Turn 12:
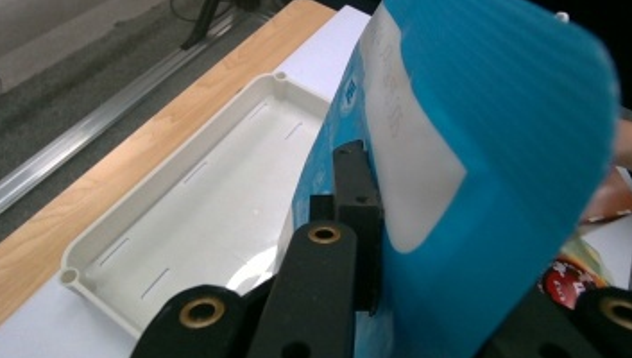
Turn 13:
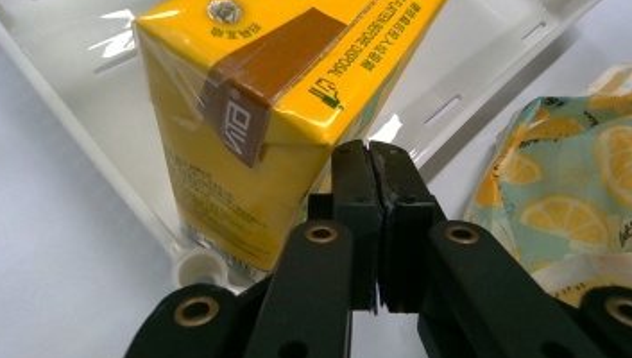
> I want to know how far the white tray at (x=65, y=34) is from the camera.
0.187 m
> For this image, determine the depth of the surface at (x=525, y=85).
0.244 m
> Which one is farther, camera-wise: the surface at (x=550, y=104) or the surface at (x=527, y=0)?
the surface at (x=527, y=0)
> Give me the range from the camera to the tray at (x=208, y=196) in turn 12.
0.433 m
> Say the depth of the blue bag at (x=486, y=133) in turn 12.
0.060 m
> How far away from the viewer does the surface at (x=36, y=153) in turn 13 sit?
0.163 m
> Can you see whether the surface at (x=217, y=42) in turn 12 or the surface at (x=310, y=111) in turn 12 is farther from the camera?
the surface at (x=217, y=42) in turn 12
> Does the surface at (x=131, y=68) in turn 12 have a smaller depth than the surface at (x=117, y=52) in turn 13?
no
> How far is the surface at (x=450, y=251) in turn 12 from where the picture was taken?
0.063 m
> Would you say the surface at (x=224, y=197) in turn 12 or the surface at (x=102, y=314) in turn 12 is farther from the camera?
the surface at (x=224, y=197) in turn 12
